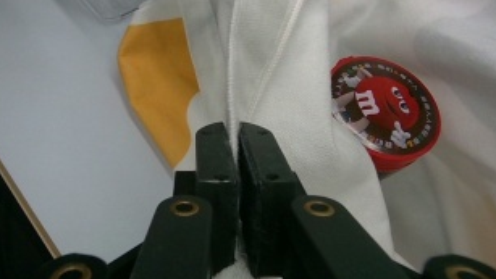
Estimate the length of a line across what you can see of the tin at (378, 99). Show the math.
True size ≈ 6.5 cm
Endpoints: (346, 57), (421, 156)
Size in pixels = √((421 - 346)² + (156 - 57)²) = 124 px
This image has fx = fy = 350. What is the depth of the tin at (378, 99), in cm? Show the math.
Distance = focal length · true size / size in pixels = 350 · 6.5 / 124 = 18.3 cm
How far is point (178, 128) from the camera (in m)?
0.238
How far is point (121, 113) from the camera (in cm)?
24.8
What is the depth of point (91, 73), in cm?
26.1
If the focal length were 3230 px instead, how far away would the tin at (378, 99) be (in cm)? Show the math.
Distance = focal length · true size / size in pixels = 3230 · 6.5 / 124 = 169.3 cm
